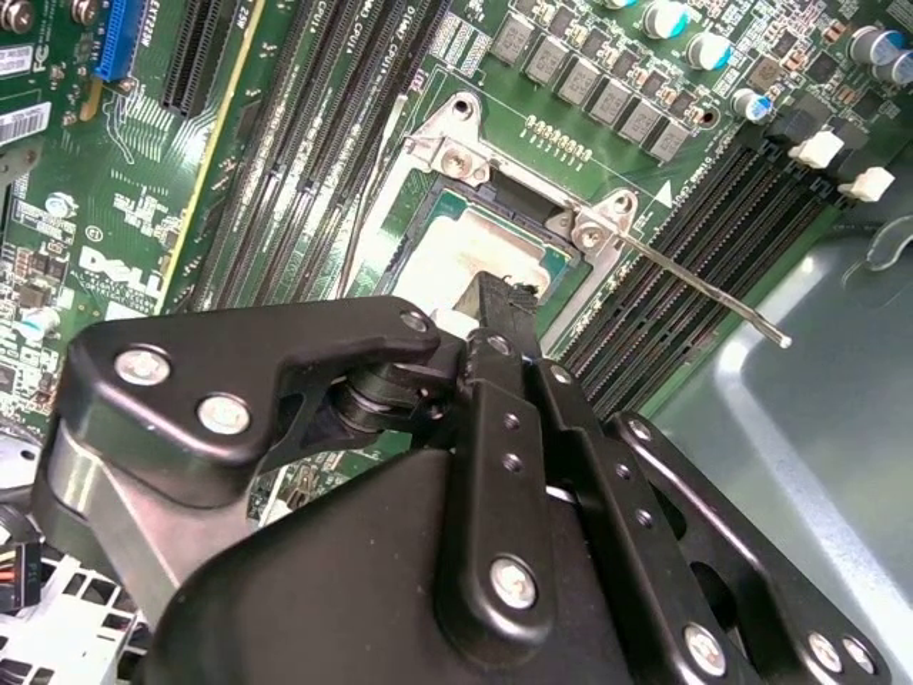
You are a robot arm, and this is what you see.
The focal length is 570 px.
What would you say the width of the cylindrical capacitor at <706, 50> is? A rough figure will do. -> approximately 1 centimetre
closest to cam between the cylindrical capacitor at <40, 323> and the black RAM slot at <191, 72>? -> the black RAM slot
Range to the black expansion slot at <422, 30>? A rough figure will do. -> approximately 15 centimetres
